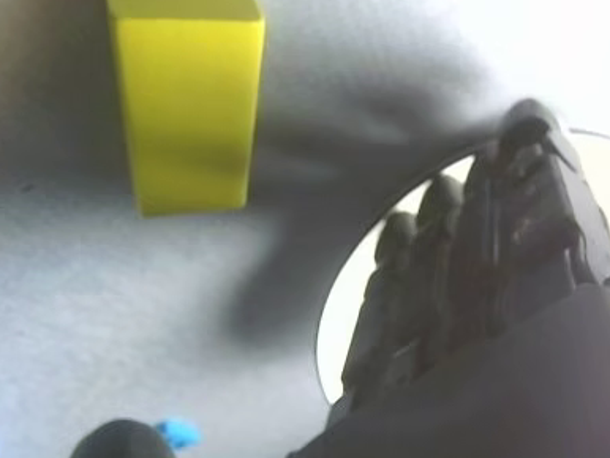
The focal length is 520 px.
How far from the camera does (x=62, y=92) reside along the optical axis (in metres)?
0.134

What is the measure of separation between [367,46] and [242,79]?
4.1 cm

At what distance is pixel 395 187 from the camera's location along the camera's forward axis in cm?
20.4

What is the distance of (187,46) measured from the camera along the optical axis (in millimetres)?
116

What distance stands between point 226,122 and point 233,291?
108 mm

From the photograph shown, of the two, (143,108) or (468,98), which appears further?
(468,98)

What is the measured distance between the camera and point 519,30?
6.28 inches

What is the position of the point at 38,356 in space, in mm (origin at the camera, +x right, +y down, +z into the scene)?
(-106, 52, 224)

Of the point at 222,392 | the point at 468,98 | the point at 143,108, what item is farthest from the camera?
the point at 222,392

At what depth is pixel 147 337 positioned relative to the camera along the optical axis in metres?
0.239

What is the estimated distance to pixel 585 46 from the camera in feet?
0.567

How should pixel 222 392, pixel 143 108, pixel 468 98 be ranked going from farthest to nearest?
pixel 222 392, pixel 468 98, pixel 143 108

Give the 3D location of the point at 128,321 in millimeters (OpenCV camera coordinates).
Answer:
(-71, 38, 224)

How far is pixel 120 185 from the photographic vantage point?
16.3 centimetres

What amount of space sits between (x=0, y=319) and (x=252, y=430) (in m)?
0.253

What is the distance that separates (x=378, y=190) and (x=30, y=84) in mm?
114

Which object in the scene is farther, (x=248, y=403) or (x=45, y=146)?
(x=248, y=403)

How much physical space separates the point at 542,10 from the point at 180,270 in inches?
5.99

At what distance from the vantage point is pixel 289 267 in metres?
0.228

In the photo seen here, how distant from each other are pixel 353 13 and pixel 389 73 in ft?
0.079

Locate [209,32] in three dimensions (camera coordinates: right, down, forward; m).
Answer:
(-0.018, -0.039, 0.115)

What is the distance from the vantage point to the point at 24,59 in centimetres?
12.5

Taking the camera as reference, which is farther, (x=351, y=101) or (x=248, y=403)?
(x=248, y=403)
